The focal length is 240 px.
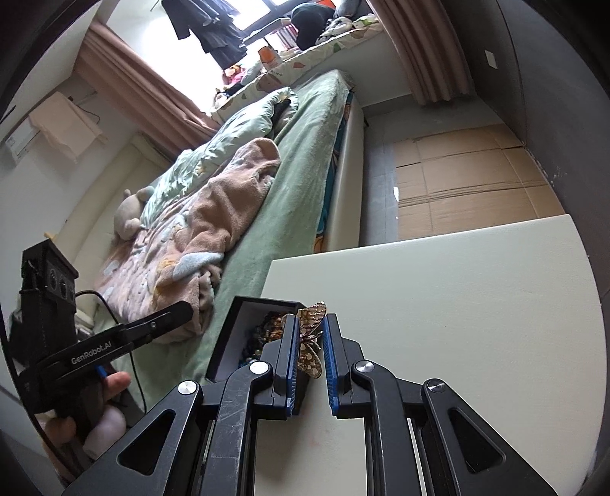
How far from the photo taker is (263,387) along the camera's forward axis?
71 millimetres

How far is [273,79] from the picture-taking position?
4.172 ft

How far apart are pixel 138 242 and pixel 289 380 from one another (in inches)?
54.60

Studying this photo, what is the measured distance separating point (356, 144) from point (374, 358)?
98.4 cm

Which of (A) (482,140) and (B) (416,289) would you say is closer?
(B) (416,289)

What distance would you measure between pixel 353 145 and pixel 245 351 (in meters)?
0.927

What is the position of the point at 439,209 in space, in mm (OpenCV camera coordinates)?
(487, -198, 767)

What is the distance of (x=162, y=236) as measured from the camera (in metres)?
0.581

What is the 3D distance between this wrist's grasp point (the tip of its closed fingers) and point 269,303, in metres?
0.143

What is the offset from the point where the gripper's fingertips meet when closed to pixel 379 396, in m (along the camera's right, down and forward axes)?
(0.020, 0.003, -0.069)

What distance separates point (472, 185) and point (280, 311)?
2.913 feet

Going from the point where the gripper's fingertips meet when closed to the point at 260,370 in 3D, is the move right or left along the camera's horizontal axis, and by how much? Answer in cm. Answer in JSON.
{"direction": "left", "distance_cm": 1.8}

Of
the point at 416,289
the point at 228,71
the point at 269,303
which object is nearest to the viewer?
the point at 416,289

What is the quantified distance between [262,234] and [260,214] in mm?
67

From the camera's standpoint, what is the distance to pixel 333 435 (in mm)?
188

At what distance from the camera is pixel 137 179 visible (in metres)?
1.768

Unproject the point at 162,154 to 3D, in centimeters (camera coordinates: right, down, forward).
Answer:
(-151.8, -112.6, 191.8)

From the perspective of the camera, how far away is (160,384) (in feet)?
1.260

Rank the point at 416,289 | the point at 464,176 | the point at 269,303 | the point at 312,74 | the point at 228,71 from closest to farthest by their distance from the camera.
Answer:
the point at 416,289 < the point at 269,303 < the point at 464,176 < the point at 312,74 < the point at 228,71

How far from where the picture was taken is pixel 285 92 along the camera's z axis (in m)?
0.879

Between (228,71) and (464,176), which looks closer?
(464,176)

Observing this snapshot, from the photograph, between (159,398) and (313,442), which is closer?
(313,442)

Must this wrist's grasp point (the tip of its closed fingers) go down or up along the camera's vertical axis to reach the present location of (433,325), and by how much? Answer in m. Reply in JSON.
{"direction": "down", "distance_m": 0.024}

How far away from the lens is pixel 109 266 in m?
1.210

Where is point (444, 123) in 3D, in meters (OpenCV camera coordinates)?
(0.764, -0.781, 0.984)

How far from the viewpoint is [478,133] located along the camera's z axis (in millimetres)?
815

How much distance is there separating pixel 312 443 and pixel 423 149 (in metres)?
1.224
